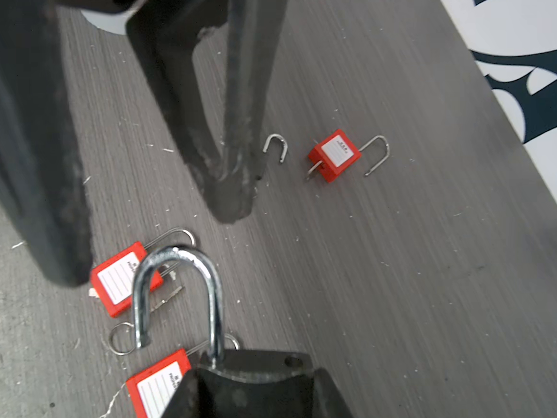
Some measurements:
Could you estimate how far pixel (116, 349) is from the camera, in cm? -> Approx. 24.9cm
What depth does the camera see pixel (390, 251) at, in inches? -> Approx. 14.4in
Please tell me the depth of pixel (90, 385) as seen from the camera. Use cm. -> Approx. 23.6cm
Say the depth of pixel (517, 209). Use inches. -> Approx. 18.1in
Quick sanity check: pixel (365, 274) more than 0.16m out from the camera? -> Yes
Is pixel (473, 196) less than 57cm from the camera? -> Yes
